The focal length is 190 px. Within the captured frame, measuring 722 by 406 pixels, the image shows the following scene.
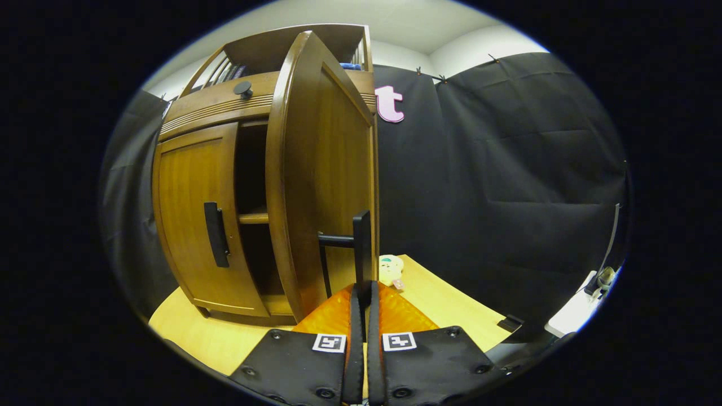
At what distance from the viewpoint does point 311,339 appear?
2.39 inches

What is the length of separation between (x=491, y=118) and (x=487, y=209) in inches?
24.07

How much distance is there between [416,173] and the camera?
104.2 centimetres

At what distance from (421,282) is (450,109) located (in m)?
1.224

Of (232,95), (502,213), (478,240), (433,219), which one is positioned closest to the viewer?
(232,95)

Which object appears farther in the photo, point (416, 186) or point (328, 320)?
point (416, 186)

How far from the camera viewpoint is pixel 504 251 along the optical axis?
0.746 meters

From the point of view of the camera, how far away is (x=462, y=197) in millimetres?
1017

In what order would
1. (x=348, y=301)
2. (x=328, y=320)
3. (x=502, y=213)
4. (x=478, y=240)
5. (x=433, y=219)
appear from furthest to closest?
(x=433, y=219)
(x=478, y=240)
(x=502, y=213)
(x=348, y=301)
(x=328, y=320)

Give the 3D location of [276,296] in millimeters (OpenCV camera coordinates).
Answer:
(-263, 309, 448)

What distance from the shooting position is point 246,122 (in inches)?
10.77

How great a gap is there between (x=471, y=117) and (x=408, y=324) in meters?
1.238

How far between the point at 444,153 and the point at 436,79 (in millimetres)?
744

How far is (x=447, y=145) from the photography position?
106.4cm

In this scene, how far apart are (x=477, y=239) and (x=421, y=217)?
0.391 m

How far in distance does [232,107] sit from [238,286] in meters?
0.451

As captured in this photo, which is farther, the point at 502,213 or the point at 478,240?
the point at 478,240

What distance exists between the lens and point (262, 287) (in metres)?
0.475

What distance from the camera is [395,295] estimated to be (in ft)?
0.375

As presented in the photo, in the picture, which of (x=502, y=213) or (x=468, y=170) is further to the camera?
(x=468, y=170)

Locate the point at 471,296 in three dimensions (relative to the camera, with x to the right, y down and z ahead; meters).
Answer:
(0.713, 0.661, 0.905)

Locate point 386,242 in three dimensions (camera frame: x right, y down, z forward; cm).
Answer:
(14.5, 23.7, 107.2)

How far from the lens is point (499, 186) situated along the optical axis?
0.779 m
